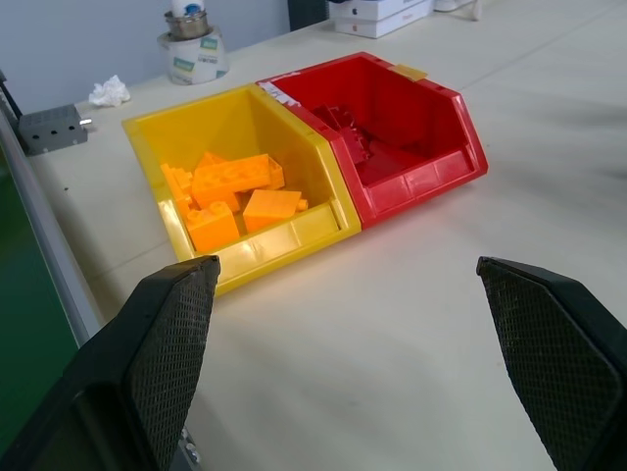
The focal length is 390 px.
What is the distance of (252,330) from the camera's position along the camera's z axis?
0.779 feet

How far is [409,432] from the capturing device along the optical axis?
0.609ft

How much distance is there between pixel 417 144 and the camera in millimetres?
350

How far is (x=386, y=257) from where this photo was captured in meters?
0.276

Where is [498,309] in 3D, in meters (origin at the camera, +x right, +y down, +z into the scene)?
(0.045, 0.018, 0.095)

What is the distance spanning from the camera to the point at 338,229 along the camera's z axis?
26.5 centimetres

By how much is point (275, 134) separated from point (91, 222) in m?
0.183

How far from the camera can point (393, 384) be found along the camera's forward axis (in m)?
0.205

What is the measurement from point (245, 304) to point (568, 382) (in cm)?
20.6

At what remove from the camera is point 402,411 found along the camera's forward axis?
0.636 ft

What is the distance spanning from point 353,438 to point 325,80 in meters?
0.310

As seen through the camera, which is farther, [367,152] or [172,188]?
[367,152]

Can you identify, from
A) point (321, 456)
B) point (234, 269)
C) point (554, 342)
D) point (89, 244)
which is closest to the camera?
point (554, 342)

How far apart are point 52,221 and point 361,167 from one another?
0.224 metres

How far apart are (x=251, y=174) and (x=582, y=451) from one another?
27.6 centimetres

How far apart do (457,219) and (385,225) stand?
0.056 meters

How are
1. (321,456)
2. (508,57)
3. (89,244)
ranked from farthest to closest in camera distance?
(508,57) → (89,244) → (321,456)

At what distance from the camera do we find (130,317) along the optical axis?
0.067m

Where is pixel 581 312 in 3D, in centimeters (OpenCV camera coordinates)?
(4.7, 1.3, 6.8)

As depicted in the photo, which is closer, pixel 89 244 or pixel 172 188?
pixel 172 188

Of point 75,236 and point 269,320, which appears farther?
point 75,236

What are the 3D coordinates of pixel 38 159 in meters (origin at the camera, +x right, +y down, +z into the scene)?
(-0.318, -0.090, 0.445)

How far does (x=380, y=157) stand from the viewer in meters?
0.329
